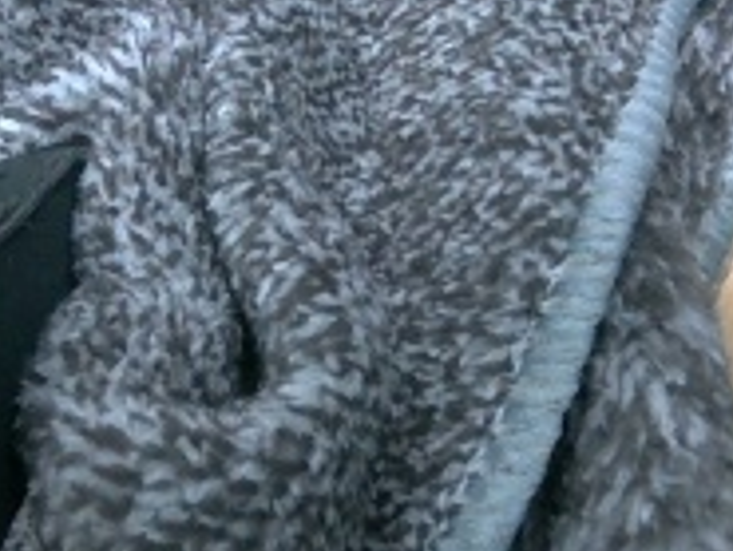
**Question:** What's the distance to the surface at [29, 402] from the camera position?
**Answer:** 7.9 centimeters

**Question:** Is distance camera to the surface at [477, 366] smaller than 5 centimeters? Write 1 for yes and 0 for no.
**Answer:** 0

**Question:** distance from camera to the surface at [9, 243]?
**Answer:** 7.9 centimeters

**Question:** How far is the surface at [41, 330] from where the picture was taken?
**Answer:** 8.5 centimeters

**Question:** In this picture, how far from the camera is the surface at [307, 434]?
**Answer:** 7.5 centimeters

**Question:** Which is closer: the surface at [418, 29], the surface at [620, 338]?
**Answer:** the surface at [620, 338]

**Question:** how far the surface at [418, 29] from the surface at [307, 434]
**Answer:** 5.2 centimeters

